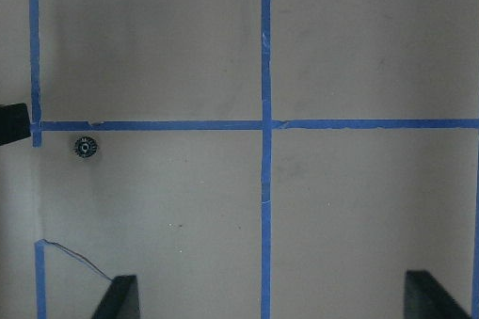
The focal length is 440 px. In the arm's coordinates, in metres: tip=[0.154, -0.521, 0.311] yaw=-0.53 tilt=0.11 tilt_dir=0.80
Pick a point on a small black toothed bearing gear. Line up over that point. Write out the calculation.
Small black toothed bearing gear: pixel (85, 148)
Where the gripper would land: (241, 177)
Offset right in the picture ≈ -0.165 m
Offset up in the picture ≈ 0.034 m
Picture right, in the arm's axes = (cos(yaw), sin(yaw)) = (cos(-0.53), sin(-0.53)) = (0.863, -0.506)
Picture up, in the arm's axes = (-sin(yaw), cos(yaw)) = (0.506, 0.863)
Move = offset right × picture right + offset up × picture up = -0.165 × (0.863, -0.506) + 0.034 × (0.506, 0.863) = (-0.125, 0.113) m
Target = tip + move = (0.154, -0.521) + (-0.125, 0.113) = (0.029, -0.408) m
Distance to move = √((-0.125)² + 0.113²) = 0.169 m
Lined up to begin with (within 0.02 m)? 0.169 ≥ 0.02, so no
